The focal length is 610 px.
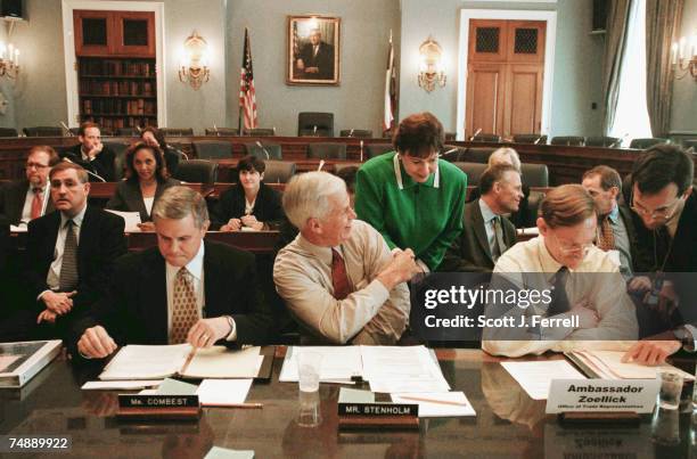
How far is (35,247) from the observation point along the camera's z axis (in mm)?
3084

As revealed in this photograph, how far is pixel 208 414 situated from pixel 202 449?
0.16 metres

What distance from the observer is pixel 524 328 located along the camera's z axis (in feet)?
5.99

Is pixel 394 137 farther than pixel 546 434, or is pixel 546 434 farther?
pixel 394 137

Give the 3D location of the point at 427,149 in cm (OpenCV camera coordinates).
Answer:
(33, -33, 252)

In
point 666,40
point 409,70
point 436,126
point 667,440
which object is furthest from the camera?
point 409,70

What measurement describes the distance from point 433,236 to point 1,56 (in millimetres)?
10901

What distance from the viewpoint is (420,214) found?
9.05 ft

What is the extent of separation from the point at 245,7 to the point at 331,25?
1671 millimetres

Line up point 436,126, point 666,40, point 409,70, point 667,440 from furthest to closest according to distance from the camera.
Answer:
point 409,70 → point 666,40 → point 436,126 → point 667,440

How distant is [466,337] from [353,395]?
123cm

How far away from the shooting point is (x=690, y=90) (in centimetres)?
878

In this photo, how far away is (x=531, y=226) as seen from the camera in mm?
4254

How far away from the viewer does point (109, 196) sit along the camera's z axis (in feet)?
18.5

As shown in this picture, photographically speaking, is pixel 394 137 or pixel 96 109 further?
pixel 96 109

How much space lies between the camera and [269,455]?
1211mm

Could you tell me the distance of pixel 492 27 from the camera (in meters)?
11.3

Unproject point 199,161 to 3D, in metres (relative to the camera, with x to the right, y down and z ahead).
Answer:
(-1.43, -0.66, 5.90)

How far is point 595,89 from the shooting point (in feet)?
39.0

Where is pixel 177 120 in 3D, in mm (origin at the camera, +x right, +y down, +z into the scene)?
(-3160, -2016, 11297)

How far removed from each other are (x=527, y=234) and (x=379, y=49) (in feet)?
29.3

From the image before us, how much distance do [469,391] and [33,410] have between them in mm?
1034

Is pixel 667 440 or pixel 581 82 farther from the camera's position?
pixel 581 82
